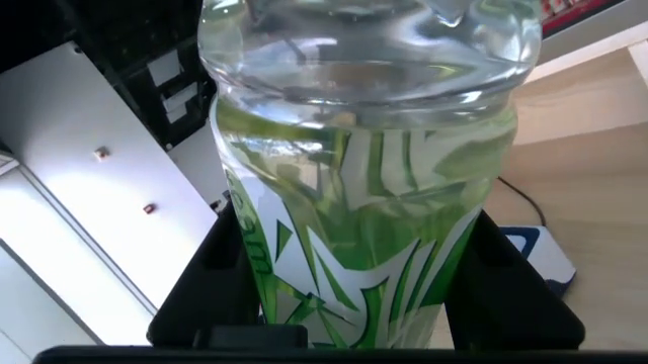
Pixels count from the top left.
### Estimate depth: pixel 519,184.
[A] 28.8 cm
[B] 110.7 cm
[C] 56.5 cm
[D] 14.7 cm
[C]

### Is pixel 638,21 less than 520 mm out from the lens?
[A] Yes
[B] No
[A]

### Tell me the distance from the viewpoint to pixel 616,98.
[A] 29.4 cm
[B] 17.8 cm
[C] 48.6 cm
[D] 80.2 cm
[C]

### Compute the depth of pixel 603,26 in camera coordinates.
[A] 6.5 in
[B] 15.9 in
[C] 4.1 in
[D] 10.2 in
[B]

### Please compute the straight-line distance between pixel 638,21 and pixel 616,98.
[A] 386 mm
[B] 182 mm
[B]

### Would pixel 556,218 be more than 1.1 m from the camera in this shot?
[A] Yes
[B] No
[B]

